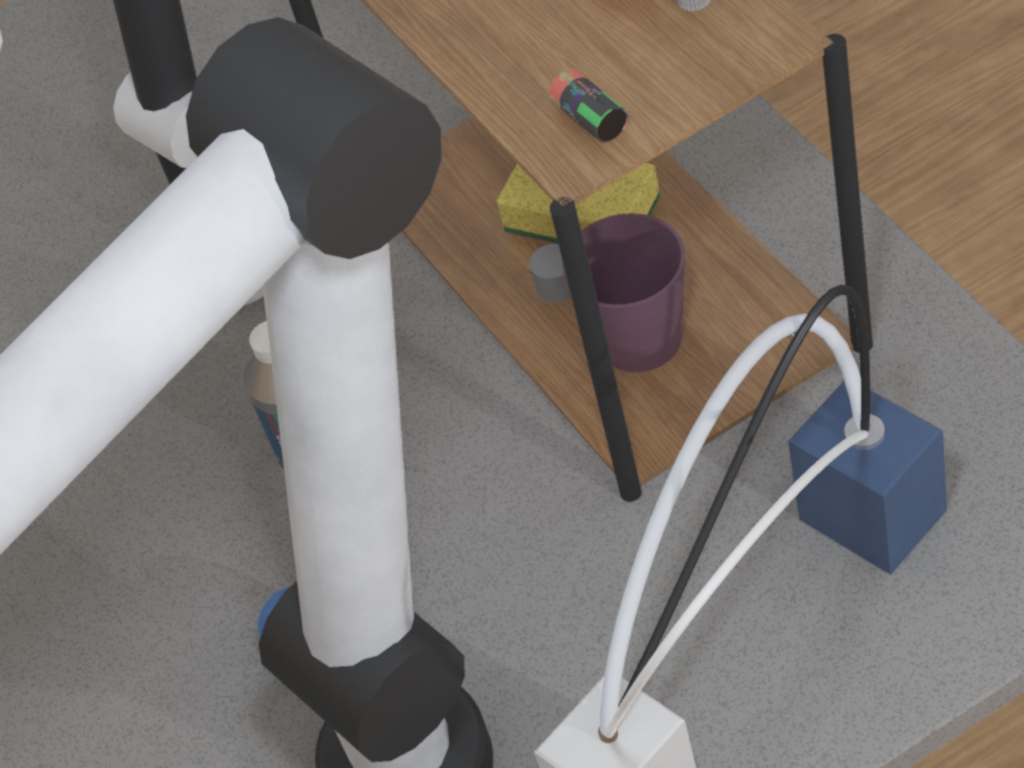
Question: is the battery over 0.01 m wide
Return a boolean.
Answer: True

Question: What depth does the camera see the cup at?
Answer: 1.77 m.

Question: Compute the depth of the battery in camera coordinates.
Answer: 1.47 m.

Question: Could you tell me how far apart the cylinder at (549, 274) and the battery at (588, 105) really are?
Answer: 0.34 m.

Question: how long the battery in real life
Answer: 0.06 m.

